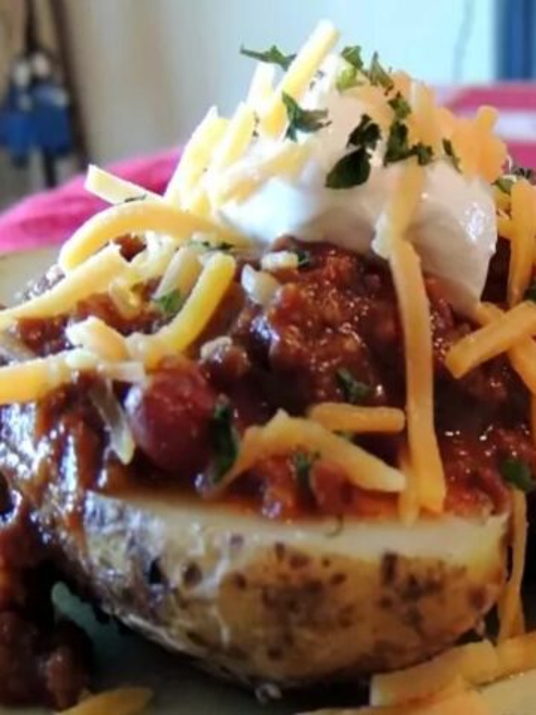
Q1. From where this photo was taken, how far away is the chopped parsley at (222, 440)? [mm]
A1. 351 millimetres

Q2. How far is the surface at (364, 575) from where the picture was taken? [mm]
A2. 344 millimetres

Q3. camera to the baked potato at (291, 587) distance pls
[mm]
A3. 344 millimetres

